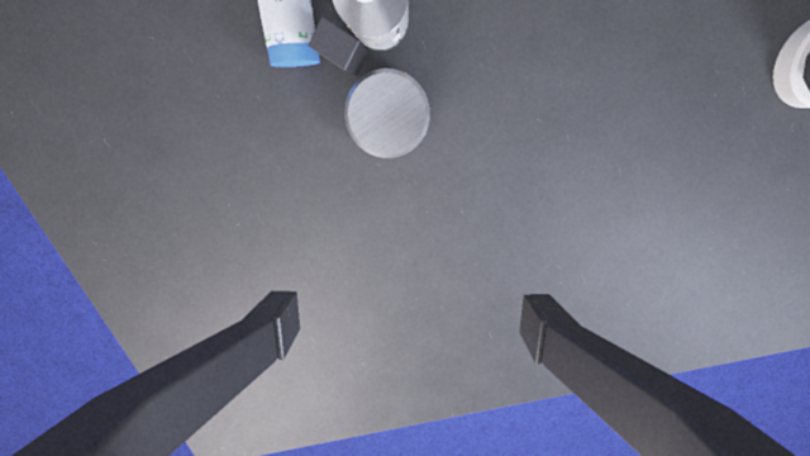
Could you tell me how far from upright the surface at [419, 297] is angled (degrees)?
90
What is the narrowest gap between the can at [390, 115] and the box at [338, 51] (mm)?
7
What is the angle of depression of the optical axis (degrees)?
70
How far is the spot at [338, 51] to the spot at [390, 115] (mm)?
79
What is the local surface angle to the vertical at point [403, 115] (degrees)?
90
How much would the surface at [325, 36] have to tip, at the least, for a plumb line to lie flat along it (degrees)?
90
